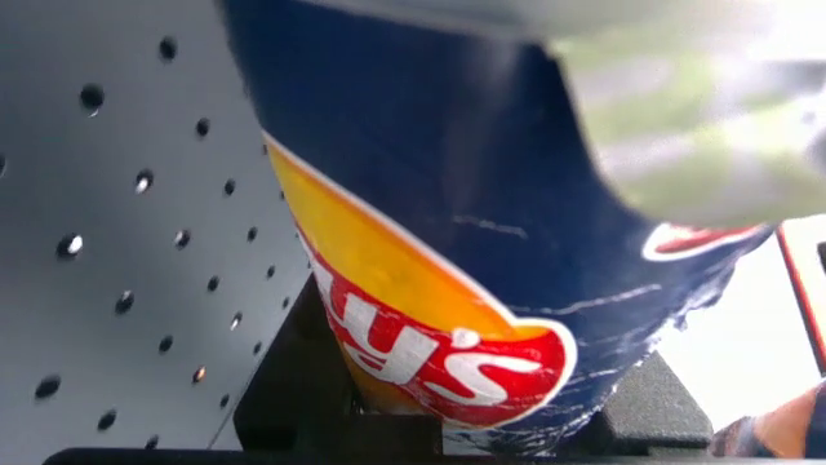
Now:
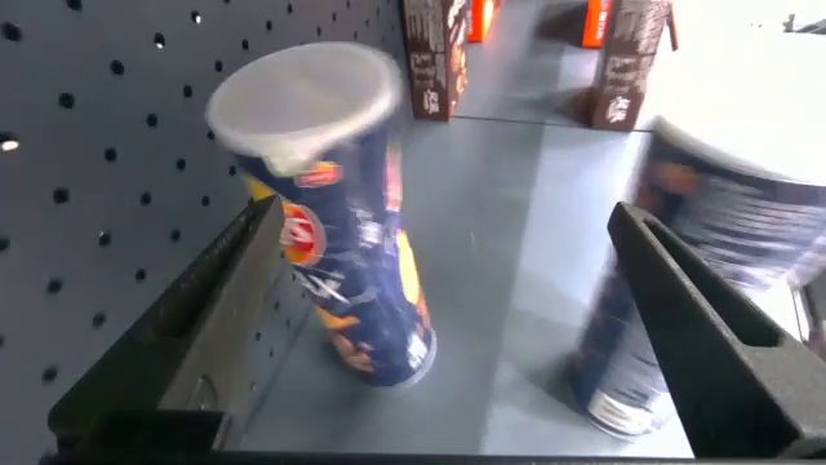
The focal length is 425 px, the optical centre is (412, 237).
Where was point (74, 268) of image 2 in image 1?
out of view
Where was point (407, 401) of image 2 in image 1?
out of view
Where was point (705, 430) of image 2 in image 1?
on the gripper
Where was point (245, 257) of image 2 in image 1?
on the gripper
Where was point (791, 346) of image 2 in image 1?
on the gripper
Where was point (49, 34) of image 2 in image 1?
out of view
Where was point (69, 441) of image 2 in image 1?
on the gripper
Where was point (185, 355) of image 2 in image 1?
on the gripper
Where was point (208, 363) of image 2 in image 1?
on the gripper
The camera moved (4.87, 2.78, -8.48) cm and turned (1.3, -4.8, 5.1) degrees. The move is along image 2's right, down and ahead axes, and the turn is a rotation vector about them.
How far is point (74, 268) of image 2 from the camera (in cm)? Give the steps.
Match in image 1: out of view, so can't triangulate
Depth by eye ≈ 16.1 cm
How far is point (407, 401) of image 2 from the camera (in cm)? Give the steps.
Match in image 1: out of view, so can't triangulate
Depth by eye ≈ 27.6 cm
